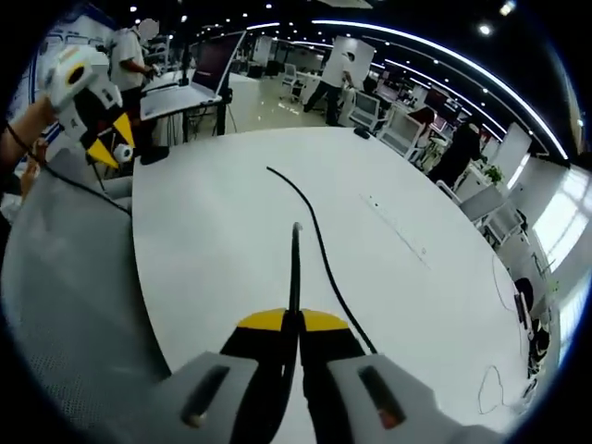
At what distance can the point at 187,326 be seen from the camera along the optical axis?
230 mm

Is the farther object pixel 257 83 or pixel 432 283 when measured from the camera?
pixel 257 83

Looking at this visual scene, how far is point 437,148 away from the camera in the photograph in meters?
2.429

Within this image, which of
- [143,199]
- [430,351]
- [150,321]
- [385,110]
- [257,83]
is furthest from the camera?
[385,110]

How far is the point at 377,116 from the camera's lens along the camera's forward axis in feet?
7.699

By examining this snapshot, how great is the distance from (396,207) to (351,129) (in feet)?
2.188

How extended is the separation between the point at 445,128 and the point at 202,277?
349.6 centimetres

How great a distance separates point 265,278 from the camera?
31.8 cm

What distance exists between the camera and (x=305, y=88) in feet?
12.489

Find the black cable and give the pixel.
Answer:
(320, 241)

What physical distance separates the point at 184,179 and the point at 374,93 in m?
2.953

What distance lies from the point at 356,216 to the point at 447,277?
0.326 metres

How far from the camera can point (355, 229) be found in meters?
0.446

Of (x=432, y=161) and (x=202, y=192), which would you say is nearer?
(x=202, y=192)

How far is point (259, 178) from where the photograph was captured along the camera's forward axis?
0.497 metres

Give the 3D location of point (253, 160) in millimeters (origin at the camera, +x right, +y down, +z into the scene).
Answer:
(-123, -188, 547)

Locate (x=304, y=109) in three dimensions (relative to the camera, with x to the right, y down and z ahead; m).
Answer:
(0.201, -2.482, 3.712)

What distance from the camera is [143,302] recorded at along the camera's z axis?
0.235 meters
